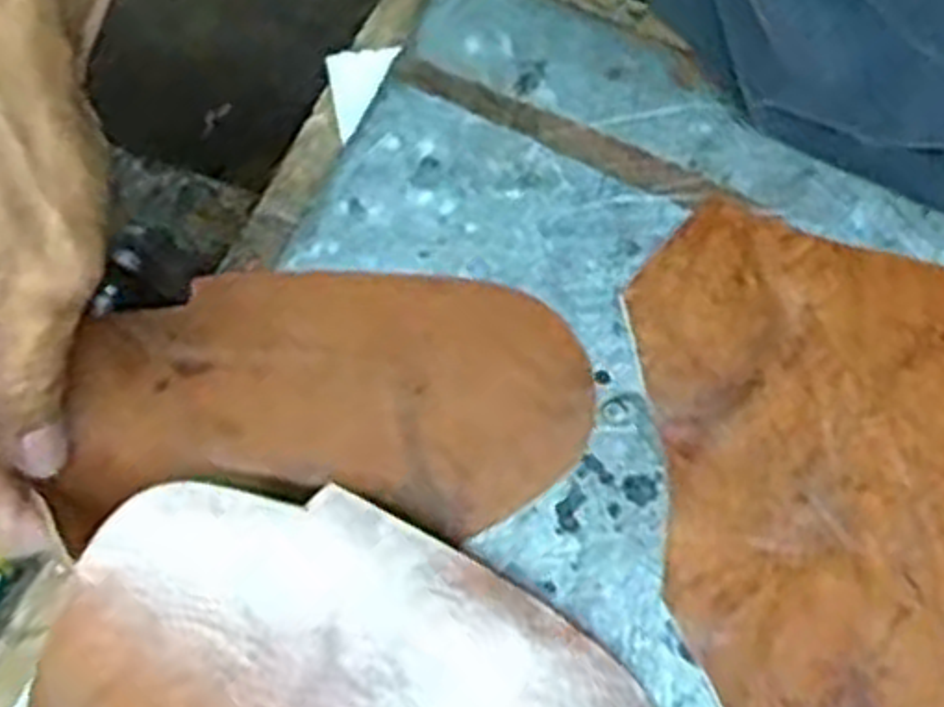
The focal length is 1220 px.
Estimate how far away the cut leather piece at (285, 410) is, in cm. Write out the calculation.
Edges: (65, 413), (596, 403)
Physical span ≈ 15.9 cm
Span in pixels = √((596 - 65)² + (413 - 403)²) = 531 px
Depth = focal length × physical span / span in pixels = 1220 × 15.9 / 531 = 36.5 cm
